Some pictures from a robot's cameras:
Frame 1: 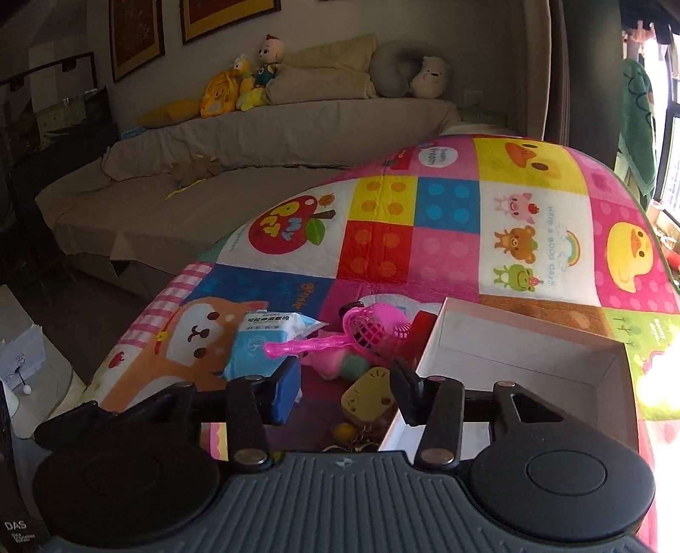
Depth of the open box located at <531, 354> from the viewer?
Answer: 269 mm
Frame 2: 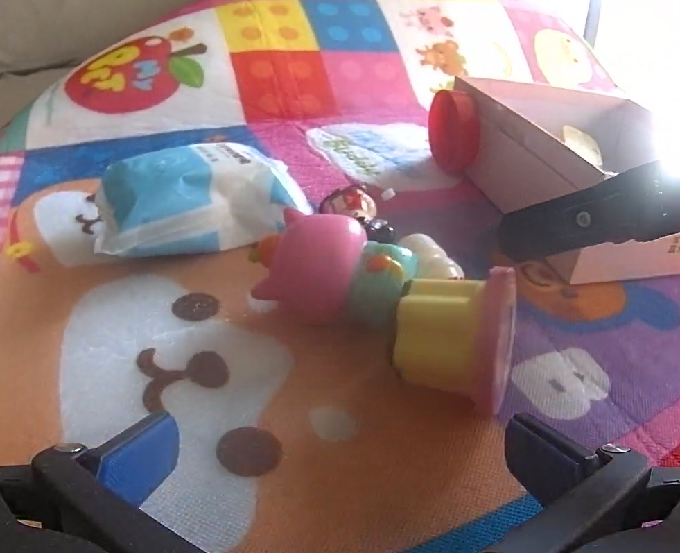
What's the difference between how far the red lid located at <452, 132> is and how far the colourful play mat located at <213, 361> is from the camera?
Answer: 157 mm
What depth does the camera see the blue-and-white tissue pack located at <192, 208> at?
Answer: 251 mm
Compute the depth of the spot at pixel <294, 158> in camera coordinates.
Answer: 393 mm
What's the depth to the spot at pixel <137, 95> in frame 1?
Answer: 1568 mm
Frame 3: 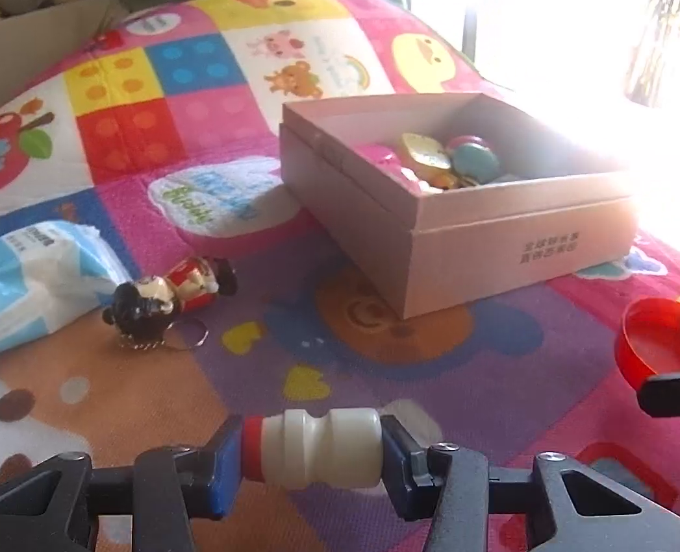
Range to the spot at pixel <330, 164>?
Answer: 289 mm
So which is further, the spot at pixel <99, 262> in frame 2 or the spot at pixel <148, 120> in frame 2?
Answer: the spot at pixel <148, 120> in frame 2
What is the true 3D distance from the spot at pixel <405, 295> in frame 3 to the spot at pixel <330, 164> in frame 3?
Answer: 99 mm
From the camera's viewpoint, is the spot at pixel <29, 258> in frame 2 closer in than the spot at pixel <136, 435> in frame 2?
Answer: no
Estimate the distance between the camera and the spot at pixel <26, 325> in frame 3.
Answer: 213 mm
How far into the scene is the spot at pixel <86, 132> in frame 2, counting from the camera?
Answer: 395 mm
